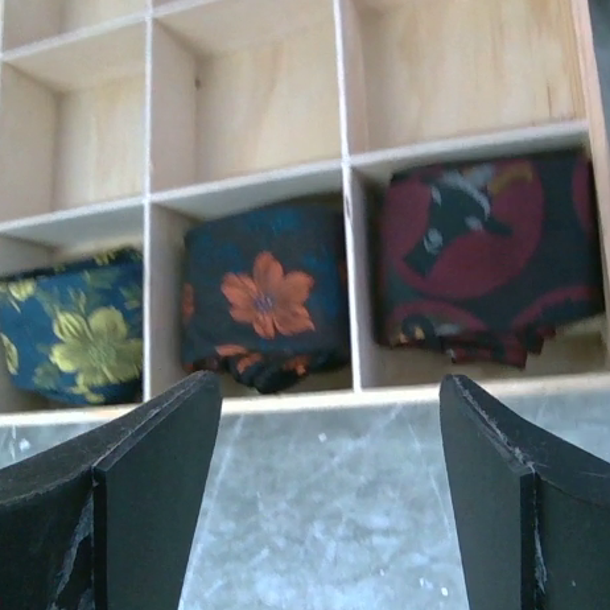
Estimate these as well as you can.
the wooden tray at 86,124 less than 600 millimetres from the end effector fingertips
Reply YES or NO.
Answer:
YES.
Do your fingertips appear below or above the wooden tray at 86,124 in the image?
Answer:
Below.
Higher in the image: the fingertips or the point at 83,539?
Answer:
The fingertips.
